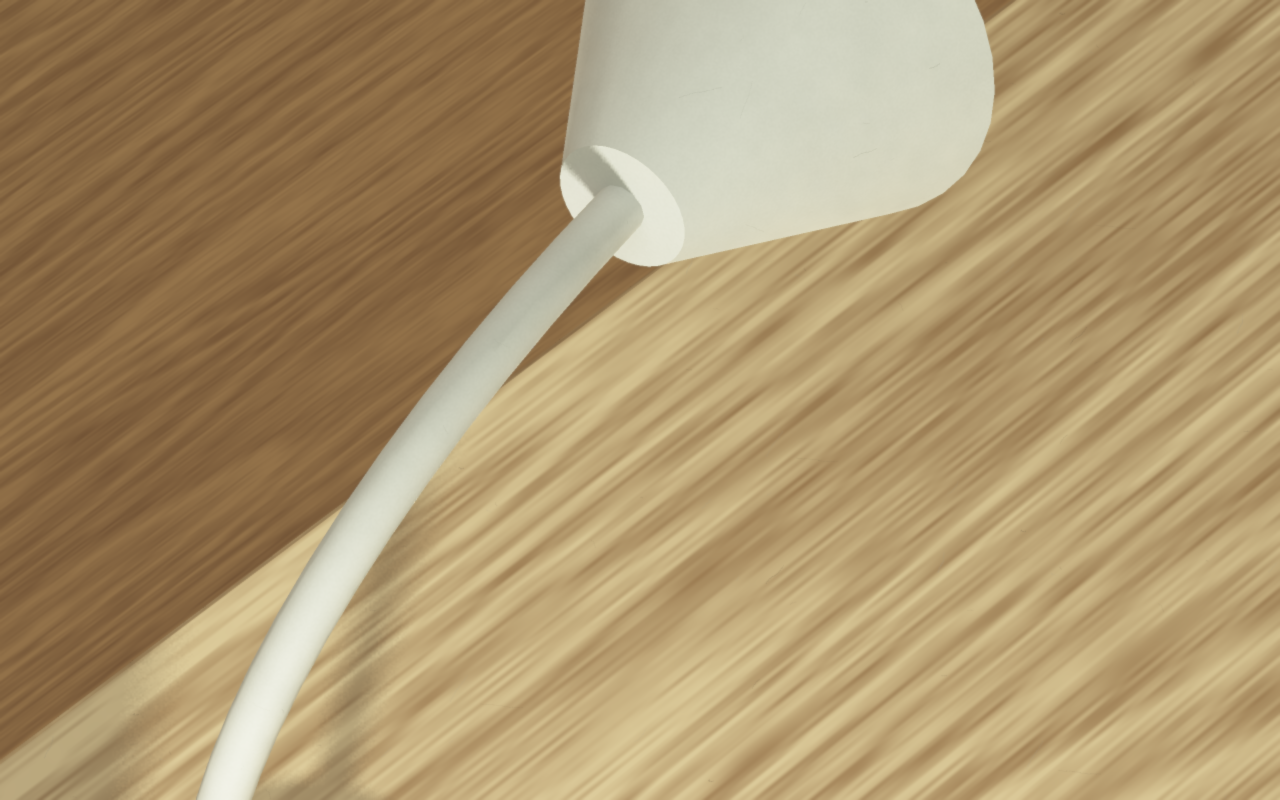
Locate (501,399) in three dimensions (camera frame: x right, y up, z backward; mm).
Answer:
(-59, 0, -1058)

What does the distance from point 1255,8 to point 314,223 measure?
89.2cm

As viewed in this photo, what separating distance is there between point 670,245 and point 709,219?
0.044 feet

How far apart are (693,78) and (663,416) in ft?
1.33

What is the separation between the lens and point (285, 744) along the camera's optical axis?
3.338 feet

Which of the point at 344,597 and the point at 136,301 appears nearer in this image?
the point at 344,597

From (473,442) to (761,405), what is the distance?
12.3 centimetres

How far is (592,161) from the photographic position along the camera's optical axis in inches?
26.25

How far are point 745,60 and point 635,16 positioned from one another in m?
0.04

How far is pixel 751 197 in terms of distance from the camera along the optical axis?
2.198ft

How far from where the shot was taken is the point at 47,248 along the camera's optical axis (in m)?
1.83

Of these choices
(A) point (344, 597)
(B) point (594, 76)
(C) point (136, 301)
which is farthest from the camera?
(C) point (136, 301)

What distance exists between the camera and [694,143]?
2.159 feet

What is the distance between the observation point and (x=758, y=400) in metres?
1.06

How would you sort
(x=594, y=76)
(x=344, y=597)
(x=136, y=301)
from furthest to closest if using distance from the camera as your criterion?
(x=136, y=301), (x=594, y=76), (x=344, y=597)

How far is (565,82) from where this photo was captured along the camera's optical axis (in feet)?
6.12

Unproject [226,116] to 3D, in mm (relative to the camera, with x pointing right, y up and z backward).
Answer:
(-309, 212, -1857)

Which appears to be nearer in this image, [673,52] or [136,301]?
[673,52]

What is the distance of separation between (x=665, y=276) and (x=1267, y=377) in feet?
0.86

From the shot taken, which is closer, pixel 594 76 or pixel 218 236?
pixel 594 76

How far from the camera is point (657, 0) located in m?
0.67

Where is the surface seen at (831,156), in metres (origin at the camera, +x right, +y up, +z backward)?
(0.052, 0.066, -0.677)

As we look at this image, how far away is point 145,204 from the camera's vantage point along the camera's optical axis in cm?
183.8
